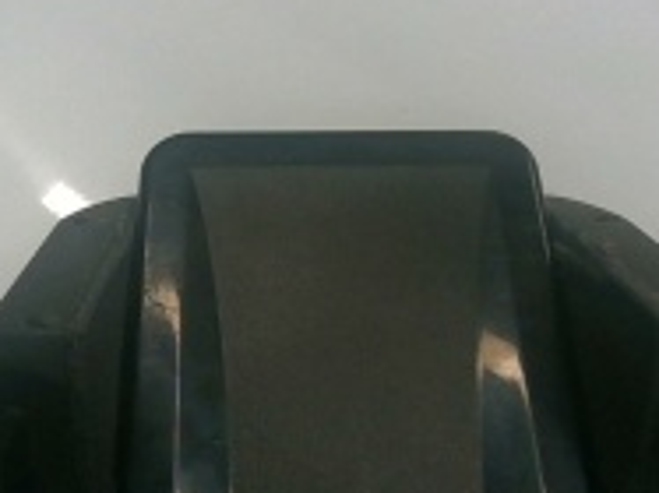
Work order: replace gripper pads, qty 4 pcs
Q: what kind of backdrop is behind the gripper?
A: a plain, smooth surface
Q: Depth of the spot at pixel (459, 244) from the viewer?
A: 8.9 cm
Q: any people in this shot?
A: No, there's nobody in view.
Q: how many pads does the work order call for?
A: 4 pcs
Q: Say the depth of the spot at pixel (629, 82).
A: 14.4 cm
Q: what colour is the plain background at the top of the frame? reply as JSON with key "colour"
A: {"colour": "light grey"}
Q: Of the two, the spot at pixel (220, 75) and the spot at pixel (445, 491), which one is farther back?
A: The spot at pixel (220, 75)
